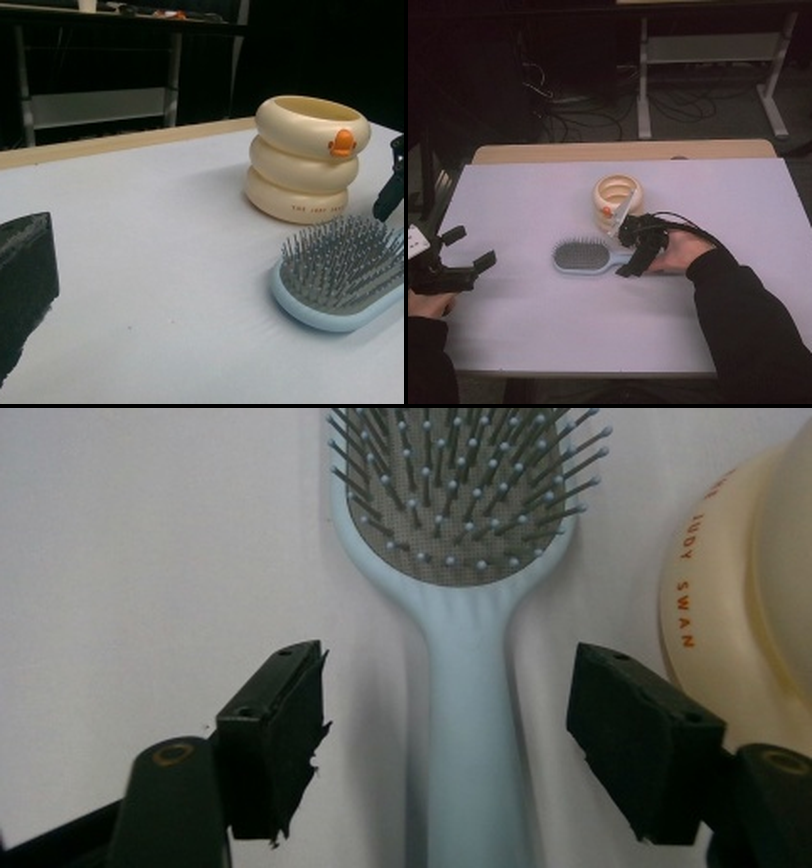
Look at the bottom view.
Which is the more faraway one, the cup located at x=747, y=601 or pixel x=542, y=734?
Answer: pixel x=542, y=734
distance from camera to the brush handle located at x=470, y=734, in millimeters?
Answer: 106
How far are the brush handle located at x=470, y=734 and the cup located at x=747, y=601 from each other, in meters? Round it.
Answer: 0.07
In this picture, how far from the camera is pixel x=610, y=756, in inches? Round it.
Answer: 3
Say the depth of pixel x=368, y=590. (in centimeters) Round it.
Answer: 13
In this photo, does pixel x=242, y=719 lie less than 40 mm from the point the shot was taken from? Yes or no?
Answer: no
